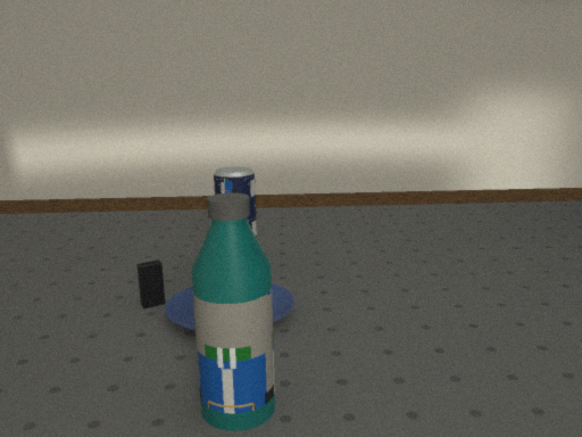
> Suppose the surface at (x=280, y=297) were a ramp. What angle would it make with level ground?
25 degrees.
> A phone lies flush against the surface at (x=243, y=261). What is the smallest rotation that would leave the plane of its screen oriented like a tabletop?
64 degrees.
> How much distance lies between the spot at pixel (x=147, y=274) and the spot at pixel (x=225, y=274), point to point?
26.3 centimetres.
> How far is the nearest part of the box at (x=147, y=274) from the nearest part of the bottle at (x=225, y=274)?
19.7 centimetres.
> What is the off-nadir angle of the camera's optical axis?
75 degrees.
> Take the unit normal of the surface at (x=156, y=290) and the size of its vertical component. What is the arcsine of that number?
0 degrees.
